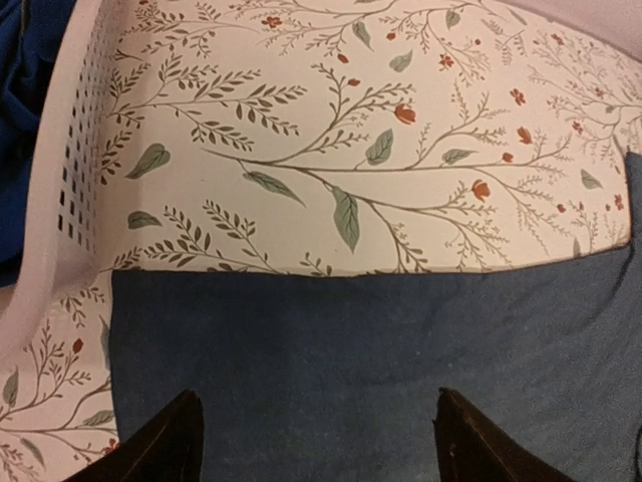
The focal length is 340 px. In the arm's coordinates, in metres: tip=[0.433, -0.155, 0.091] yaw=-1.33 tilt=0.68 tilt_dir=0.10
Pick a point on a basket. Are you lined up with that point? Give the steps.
Basket: at (50, 211)
Where the gripper would land if lowered straight down: (300, 366)
Gap right in the picture ≈ -0.098 m
Gap up in the picture ≈ 0.061 m
Picture right, in the arm's axes = (cos(yaw), sin(yaw)) = (cos(-1.33), sin(-1.33)) = (0.238, -0.971)
Picture up, in the arm's axes = (-sin(yaw), cos(yaw)) = (0.971, 0.238)
Move = gap right * picture right + gap up * picture up = -0.098 * (0.238, -0.971) + 0.061 * (0.971, 0.238) = (0.036, 0.110) m
New position = tip + move = (0.433, -0.155) + (0.036, 0.110) = (0.469, -0.045) m
Length of the move = sqrt(0.036^2 + 0.110^2) = 0.116 m
Lined up (within 0.02 m)? 0.116 >= 0.02, so no
